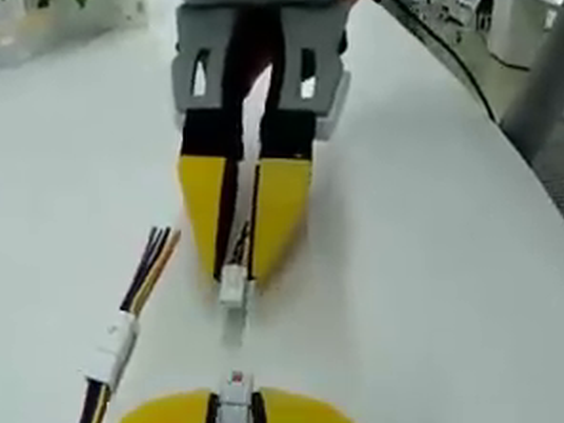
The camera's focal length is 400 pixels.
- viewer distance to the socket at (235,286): 0.154 meters
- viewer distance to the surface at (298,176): 0.161 meters
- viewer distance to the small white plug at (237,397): 0.115 meters
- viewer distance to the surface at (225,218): 0.168 meters
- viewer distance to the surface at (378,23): 0.619 meters
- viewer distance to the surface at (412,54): 0.474 meters
